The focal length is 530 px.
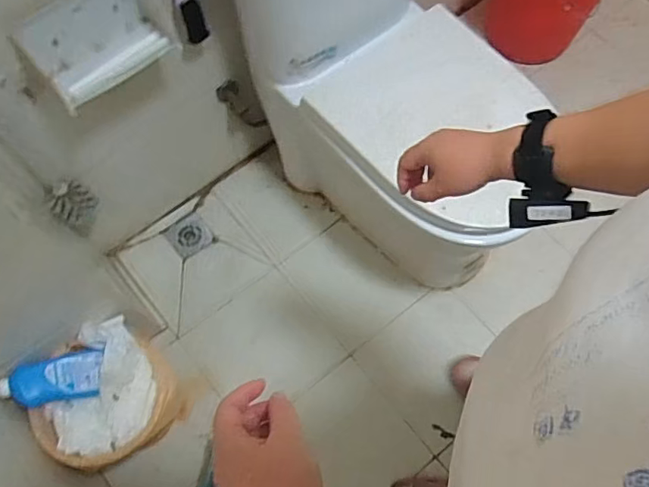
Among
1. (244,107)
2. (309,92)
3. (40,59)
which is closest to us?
(40,59)

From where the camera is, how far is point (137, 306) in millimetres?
1294

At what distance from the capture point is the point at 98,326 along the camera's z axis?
1.040 meters

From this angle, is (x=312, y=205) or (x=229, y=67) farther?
(x=312, y=205)

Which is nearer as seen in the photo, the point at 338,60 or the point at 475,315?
the point at 338,60

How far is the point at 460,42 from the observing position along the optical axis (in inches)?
41.86

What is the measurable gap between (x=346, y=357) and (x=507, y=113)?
2.115 ft

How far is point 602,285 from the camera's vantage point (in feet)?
0.788

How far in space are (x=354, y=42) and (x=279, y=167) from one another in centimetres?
46.2

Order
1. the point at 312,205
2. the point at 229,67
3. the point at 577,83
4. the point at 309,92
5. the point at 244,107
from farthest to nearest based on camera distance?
the point at 577,83 > the point at 312,205 > the point at 244,107 > the point at 229,67 > the point at 309,92

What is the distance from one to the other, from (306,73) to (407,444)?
0.822 meters

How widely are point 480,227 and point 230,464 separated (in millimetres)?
697

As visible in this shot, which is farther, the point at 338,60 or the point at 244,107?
the point at 244,107

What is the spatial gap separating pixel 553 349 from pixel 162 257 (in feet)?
4.148

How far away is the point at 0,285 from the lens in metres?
1.143

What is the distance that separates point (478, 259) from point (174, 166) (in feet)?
2.575

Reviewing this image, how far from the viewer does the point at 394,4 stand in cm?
110.7

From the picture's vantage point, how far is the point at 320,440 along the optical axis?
1.159 metres

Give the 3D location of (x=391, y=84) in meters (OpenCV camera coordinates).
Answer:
(0.129, -0.300, 1.027)

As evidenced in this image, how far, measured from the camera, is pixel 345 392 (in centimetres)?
121.8

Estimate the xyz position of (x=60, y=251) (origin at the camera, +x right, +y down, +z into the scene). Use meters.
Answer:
(-0.601, 0.019, 1.234)

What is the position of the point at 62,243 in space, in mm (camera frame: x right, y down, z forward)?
(-599, 2, 1241)

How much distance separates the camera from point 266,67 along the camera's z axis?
1.074 metres
